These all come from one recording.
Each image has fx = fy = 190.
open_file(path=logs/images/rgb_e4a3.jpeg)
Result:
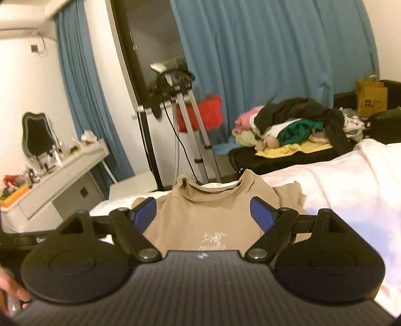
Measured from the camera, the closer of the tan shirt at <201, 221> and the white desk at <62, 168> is the tan shirt.
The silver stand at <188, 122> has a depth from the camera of 103.0 cm.
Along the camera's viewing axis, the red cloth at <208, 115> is 112.2 cm out.
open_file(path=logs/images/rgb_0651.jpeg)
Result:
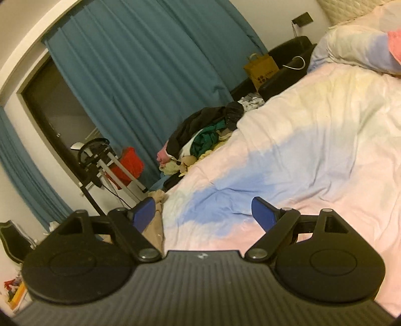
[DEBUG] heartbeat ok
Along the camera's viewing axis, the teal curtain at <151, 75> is 144.0 cm out.
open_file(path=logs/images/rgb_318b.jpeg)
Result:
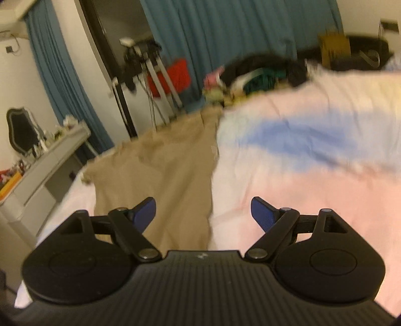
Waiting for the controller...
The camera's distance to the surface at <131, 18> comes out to 128.7 cm.
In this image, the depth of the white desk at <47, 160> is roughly 105.9 cm.
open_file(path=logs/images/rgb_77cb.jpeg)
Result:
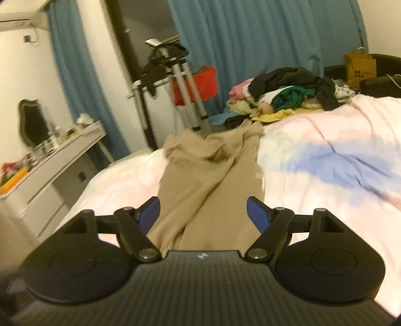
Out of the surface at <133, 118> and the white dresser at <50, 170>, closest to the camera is the white dresser at <50, 170>.
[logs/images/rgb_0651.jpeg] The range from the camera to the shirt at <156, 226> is 45.7 cm.
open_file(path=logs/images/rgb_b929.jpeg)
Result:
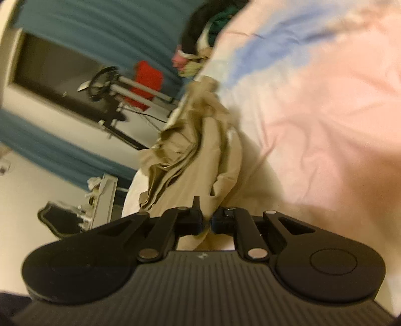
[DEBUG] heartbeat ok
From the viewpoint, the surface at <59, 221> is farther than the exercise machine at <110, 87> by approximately 34.5 cm.
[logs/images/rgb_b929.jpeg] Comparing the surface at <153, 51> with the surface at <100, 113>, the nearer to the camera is the surface at <153, 51>.
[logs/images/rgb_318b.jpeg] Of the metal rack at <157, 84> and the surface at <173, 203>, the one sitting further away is the metal rack at <157, 84>.
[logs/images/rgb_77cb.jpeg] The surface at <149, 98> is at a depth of 154.4 cm.
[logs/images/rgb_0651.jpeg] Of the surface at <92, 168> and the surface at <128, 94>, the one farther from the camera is the surface at <128, 94>.
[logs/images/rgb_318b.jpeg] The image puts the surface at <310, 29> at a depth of 122.8 cm.
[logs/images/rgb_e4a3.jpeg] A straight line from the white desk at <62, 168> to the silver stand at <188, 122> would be 96.1 cm long.
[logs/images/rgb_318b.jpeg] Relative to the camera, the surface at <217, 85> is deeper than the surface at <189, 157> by 79.7 cm.
